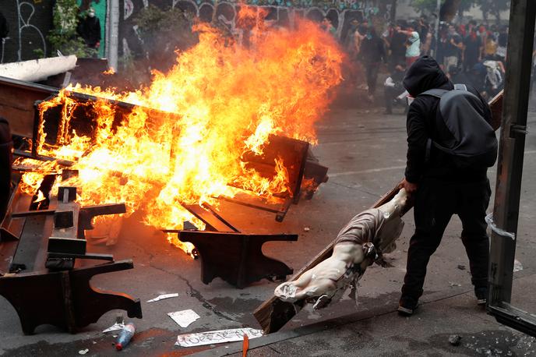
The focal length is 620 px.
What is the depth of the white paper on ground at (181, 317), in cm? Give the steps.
Endpoints: (168, 315), (199, 315)
Actual size ~ 24.2 cm
Size in pixels = 199 - 168 = 31 px
Depth = focal length * actual size / size in pixels = 620 * 24.2 / 31 = 484.0 cm
